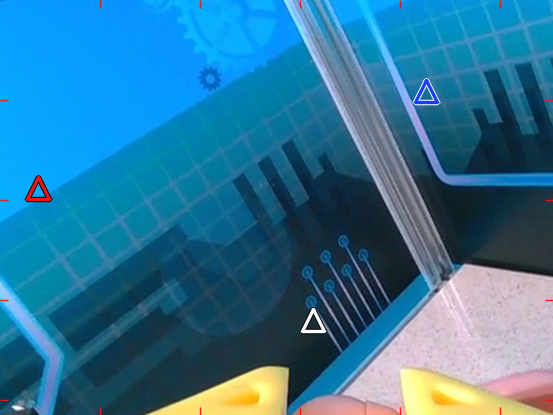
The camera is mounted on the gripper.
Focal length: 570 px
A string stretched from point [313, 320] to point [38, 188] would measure 0.399 metres.
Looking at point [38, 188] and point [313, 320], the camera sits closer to point [38, 188].
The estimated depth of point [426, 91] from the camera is 0.720 metres.
